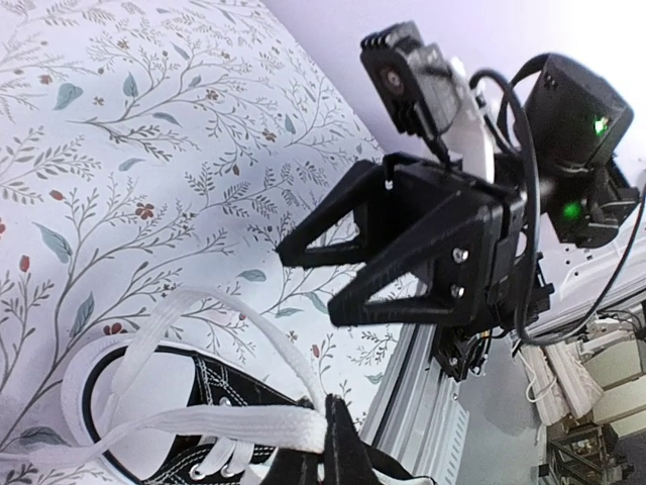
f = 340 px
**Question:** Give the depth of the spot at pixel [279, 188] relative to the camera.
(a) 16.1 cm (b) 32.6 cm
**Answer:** b

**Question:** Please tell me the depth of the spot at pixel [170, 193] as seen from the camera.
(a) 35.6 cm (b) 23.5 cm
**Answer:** b

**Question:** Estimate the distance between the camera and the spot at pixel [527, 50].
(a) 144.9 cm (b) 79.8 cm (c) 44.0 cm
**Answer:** c

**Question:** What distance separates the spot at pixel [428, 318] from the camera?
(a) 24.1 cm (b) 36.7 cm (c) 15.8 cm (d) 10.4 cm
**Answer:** c

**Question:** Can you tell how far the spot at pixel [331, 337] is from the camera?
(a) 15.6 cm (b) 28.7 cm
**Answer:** b

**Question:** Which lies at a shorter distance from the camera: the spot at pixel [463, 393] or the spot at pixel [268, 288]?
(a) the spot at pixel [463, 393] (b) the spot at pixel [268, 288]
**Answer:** b

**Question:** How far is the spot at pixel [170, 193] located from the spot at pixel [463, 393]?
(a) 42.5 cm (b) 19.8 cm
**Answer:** a

